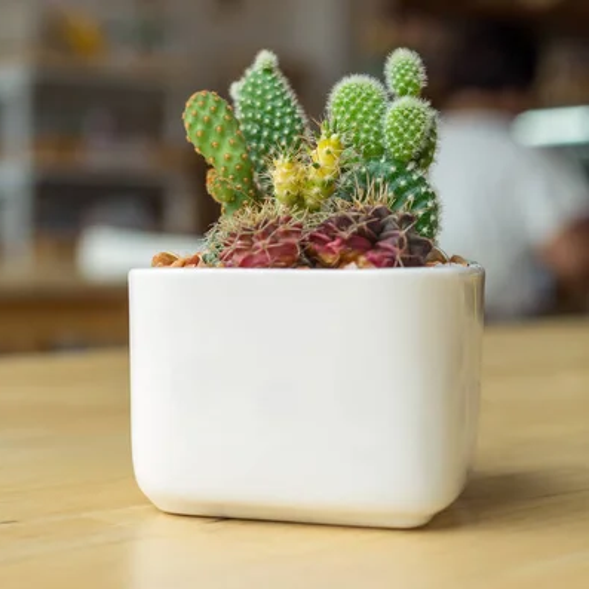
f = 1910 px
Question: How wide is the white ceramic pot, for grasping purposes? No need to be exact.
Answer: Around 89 millimetres across.

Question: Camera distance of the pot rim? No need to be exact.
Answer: Close to 492 millimetres.

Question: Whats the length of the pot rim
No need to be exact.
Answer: close to 93 millimetres

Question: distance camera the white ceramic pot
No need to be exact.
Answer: Close to 496 millimetres.

